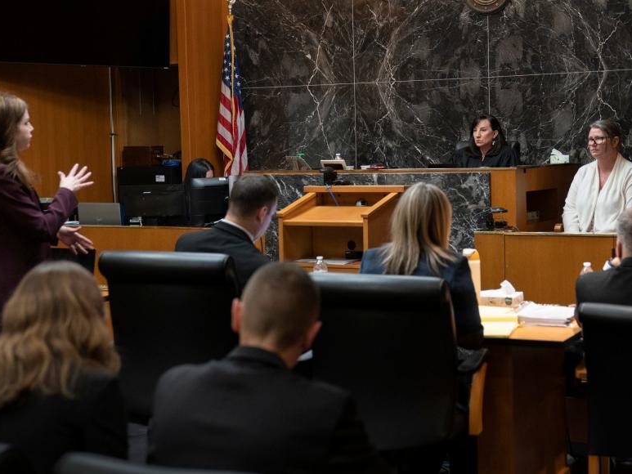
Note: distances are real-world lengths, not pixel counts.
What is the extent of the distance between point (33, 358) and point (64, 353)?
7 cm

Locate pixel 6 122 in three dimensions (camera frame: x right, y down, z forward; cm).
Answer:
(-117, -43, 369)

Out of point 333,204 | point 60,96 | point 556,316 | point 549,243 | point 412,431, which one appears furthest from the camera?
point 60,96

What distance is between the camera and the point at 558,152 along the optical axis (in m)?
9.06

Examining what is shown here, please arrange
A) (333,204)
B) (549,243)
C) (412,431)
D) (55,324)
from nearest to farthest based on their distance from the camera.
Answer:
(55,324) → (412,431) → (549,243) → (333,204)

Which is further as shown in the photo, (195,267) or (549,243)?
(549,243)

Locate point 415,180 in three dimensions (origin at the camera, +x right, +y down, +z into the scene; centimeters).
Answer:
(75, -43, 734)

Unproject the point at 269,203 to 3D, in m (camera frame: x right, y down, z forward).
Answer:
(-0.19, -0.14, 3.88)

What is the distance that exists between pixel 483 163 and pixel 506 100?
1.47m

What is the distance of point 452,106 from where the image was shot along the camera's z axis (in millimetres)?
9877

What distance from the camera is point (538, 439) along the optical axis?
4.05 metres

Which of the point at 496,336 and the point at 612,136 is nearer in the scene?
the point at 496,336

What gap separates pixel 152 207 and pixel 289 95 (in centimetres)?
356

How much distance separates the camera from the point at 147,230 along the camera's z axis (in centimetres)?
727

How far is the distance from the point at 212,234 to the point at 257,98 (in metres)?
7.12

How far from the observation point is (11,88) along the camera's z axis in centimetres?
915

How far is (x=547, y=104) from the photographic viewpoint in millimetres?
9415

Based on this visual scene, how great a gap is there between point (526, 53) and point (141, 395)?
22.6 ft

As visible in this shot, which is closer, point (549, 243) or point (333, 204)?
point (549, 243)

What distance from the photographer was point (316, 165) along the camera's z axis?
10563 mm

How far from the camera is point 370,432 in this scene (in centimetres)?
315

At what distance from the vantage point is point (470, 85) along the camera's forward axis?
979cm

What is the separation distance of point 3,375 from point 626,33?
8.14 metres
